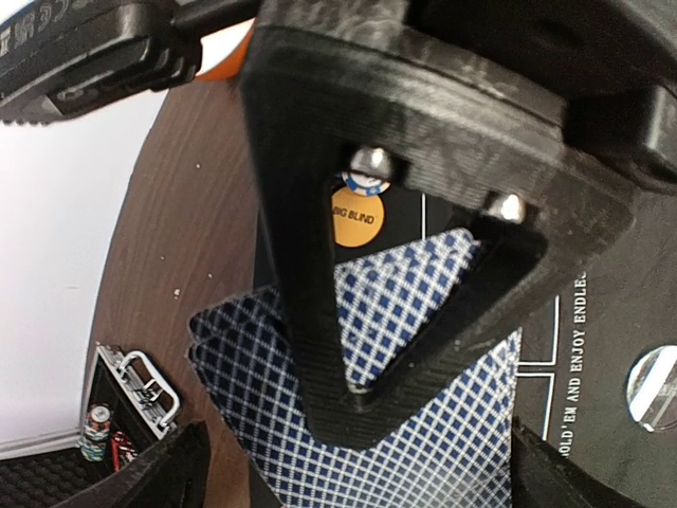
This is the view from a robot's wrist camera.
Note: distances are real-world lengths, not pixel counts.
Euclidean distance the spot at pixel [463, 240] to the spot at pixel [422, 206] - 18.5 cm
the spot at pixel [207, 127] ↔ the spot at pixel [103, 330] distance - 32.1 cm
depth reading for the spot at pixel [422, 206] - 25.1 cm
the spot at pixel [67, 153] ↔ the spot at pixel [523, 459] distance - 50.3 cm
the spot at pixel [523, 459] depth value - 7.9 cm
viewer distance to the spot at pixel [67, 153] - 32.9 cm
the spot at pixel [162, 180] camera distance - 37.9 cm
